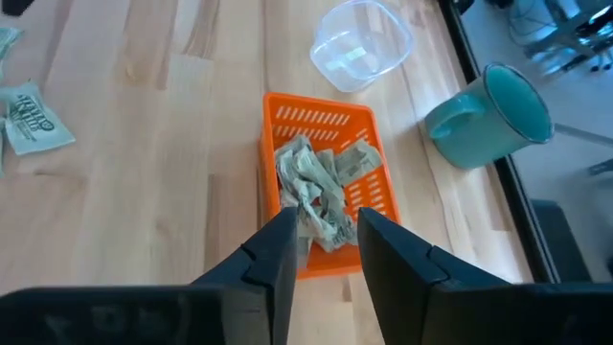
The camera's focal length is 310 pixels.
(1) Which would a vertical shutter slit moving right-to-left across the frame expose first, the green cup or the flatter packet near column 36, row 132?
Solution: The green cup.
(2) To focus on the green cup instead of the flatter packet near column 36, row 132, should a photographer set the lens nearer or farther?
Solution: Farther.
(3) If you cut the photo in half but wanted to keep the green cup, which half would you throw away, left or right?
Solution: Left.
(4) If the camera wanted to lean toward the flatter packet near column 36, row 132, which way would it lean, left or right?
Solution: Left.
